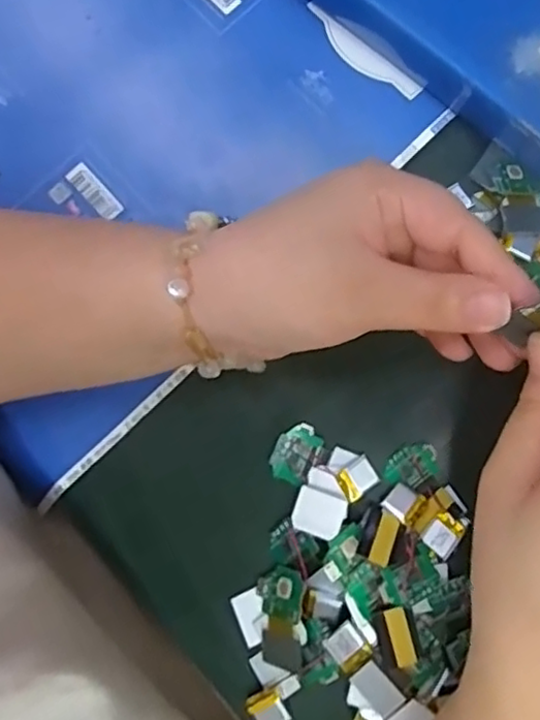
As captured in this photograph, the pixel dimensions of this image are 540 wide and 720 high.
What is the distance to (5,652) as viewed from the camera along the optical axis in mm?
237

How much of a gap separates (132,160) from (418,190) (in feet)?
0.57

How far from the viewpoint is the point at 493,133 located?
0.934 feet

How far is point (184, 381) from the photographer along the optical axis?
0.33 metres

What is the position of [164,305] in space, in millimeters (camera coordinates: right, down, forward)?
(-35, -23, 248)

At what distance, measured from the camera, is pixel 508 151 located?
0.28 metres

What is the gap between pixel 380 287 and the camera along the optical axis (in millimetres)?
222

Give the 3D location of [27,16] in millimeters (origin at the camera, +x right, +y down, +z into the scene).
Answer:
(-123, -184, 346)

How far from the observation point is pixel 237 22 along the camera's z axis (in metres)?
0.32

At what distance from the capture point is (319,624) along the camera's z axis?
1.006 ft

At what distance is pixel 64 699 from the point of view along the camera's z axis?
0.24 meters

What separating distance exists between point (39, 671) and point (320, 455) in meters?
0.13

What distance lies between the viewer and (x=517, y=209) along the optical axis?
27.4cm

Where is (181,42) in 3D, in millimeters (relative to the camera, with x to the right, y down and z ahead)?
(-44, -170, 334)
